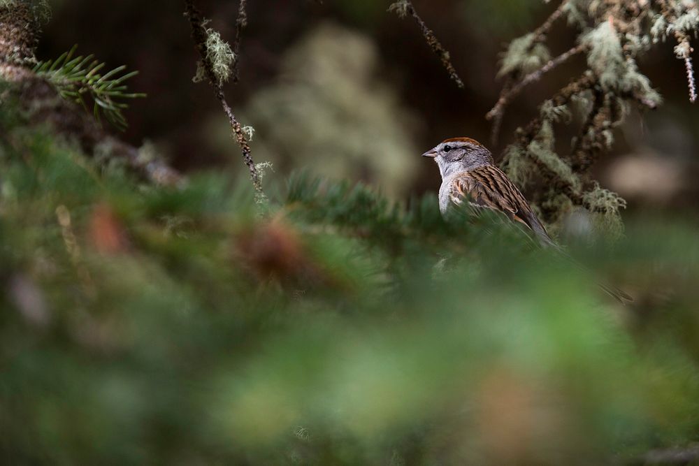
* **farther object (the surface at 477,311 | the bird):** the bird
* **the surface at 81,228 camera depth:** 30.6 cm
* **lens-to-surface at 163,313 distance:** 30.1 cm
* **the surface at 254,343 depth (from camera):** 29.5 cm
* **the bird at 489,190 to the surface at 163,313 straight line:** 28.4 cm
